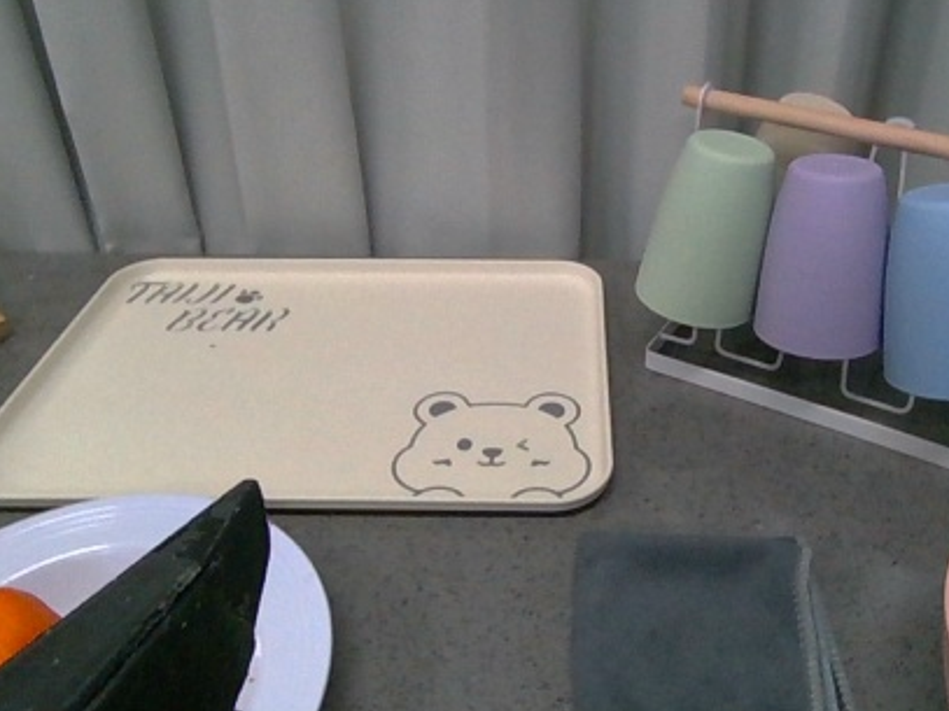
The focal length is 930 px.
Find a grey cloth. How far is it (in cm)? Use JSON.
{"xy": [707, 670], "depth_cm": 42.3}
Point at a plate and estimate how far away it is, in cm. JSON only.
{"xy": [59, 553], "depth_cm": 45.3}
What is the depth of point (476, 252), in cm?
77.8
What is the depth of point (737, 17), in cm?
71.0
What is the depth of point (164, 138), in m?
0.734
